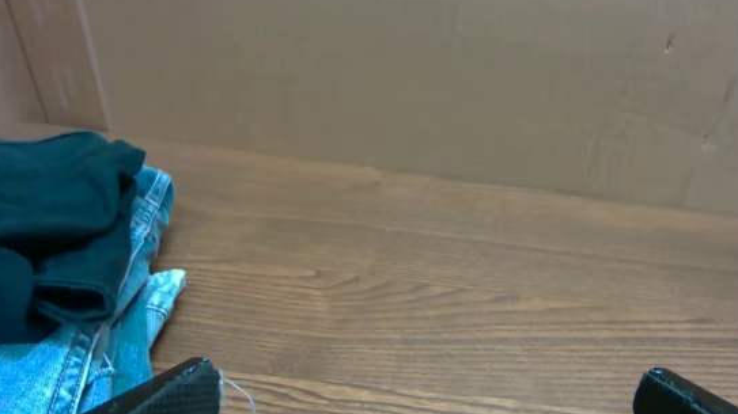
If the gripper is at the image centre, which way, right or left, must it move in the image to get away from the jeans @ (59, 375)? Right.
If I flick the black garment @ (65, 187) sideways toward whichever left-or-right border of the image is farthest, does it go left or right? Right.
